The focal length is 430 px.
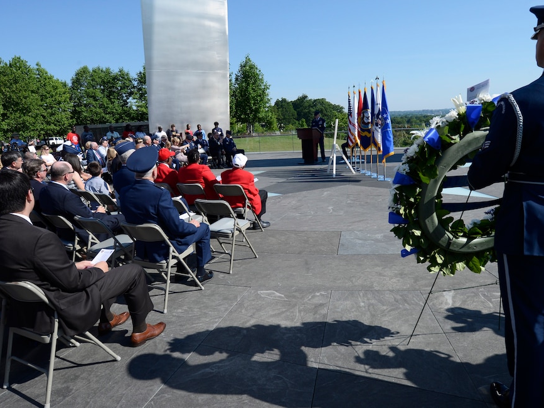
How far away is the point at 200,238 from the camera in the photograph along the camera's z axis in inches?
188

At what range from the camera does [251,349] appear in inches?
131

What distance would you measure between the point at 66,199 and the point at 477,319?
4465 millimetres

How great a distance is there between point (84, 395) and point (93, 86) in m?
74.1

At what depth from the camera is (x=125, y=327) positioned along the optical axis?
12.9 ft

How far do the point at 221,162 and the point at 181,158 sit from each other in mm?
3115

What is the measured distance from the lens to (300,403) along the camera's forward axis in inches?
105

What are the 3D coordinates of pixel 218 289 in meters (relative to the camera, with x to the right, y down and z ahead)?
(-0.57, 0.90, 4.63)

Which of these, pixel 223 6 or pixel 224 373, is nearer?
pixel 224 373

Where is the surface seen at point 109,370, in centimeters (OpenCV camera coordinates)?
(-119, 122, 326)

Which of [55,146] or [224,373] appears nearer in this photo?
[224,373]

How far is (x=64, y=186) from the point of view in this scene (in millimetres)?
5201

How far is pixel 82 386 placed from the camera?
10.1ft

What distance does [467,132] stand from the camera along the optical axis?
2694 mm

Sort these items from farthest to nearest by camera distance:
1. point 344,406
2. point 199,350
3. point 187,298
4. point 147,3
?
point 147,3
point 187,298
point 199,350
point 344,406

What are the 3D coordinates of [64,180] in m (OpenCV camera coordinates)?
(-2.43, -0.28, 5.23)

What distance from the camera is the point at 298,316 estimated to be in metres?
3.81

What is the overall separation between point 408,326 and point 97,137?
36555mm

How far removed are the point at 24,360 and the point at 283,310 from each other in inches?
79.8

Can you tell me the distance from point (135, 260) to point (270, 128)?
6644 centimetres

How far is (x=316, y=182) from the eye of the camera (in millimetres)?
12001

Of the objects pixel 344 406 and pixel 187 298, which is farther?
pixel 187 298

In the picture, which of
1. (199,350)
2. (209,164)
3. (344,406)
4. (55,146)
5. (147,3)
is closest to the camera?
(344,406)
